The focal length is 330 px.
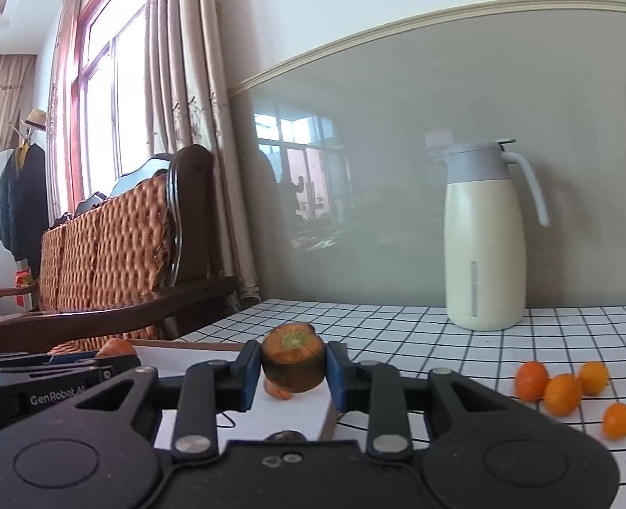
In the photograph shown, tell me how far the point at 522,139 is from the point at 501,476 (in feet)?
1.98

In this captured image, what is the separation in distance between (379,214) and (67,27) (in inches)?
101.79

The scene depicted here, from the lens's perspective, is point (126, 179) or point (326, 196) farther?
point (126, 179)

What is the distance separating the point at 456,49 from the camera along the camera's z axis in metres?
0.51

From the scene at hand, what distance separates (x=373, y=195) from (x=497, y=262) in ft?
1.00

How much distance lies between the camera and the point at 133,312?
55.9 centimetres

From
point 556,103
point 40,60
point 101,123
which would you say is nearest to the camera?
point 556,103

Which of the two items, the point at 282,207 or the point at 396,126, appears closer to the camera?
the point at 396,126

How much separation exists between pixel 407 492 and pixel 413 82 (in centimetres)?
67.3

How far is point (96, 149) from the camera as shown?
1574mm

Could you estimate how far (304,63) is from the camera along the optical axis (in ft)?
2.28

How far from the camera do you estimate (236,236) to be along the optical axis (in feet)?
2.69

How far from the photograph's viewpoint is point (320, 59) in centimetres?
67.0

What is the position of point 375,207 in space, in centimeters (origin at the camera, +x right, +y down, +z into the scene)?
(12.4, -9.5, 66.3)

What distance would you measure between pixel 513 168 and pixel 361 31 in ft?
1.39

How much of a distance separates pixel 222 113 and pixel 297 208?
0.32 metres

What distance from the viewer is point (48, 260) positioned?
1.42 metres

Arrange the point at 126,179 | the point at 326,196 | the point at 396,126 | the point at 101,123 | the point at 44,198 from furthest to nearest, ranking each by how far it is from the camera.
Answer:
the point at 44,198 → the point at 101,123 → the point at 126,179 → the point at 326,196 → the point at 396,126

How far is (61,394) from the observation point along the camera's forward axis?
4.41 inches

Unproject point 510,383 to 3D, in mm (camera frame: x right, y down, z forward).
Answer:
(217, 136, 299)

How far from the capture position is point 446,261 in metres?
0.49

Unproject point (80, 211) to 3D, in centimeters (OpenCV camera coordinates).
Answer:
(-104.7, -20.7, 124.9)

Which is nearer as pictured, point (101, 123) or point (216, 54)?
point (216, 54)
